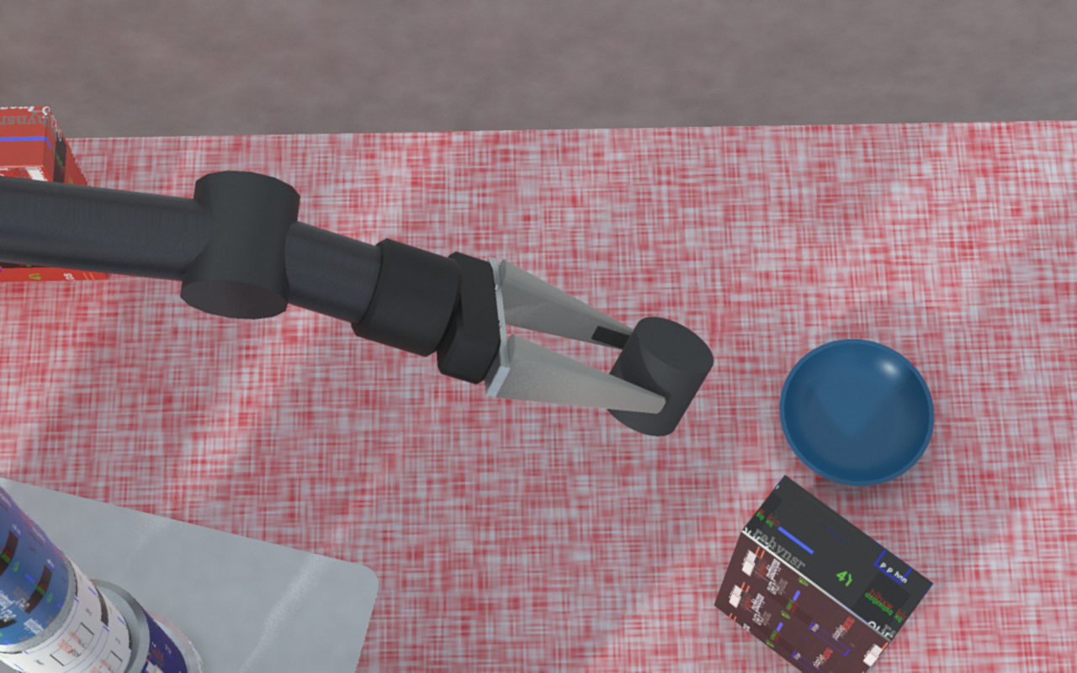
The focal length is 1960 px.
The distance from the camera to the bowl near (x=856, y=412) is 119 centimetres.
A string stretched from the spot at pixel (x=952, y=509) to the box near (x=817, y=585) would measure 22 centimetres.
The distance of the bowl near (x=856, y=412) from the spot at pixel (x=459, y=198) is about 28 centimetres.
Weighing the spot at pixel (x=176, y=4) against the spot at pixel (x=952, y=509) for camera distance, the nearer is the spot at pixel (x=952, y=509).
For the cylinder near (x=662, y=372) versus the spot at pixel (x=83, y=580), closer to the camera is the spot at pixel (x=83, y=580).
